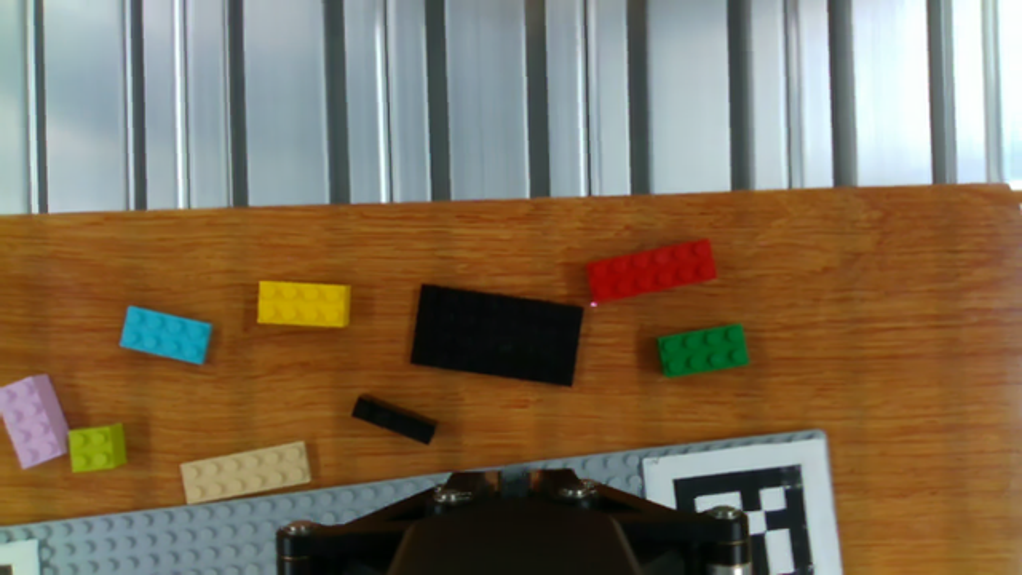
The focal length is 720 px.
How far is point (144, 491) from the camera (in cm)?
28.5
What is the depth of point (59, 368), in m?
0.285
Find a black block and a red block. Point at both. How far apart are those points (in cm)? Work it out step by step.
Black block: pixel (502, 336), depth ≈ 28.0 cm
Red block: pixel (655, 270), depth ≈ 27.4 cm
Offset in the image plane ≈ 6.4 cm
Depth offset = 28.0 − 27.4 = 0.6 cm
Straight-line distance = √(offset in the image plane² + depth offset²) = √(6.4² + 0.6²) = 6.4 cm
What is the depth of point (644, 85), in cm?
28.8
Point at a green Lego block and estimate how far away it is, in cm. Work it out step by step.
Location: (708, 350)
Edges: (662, 357), (745, 344)
Size in the image = √((745 − 662)² + (357 − 344)²) = 84 px
Real size ≈ 3.2 cm
Depth = focal length × real size ÷ size in the image = 720 × 3.2 ÷ 84 = 27.4 cm
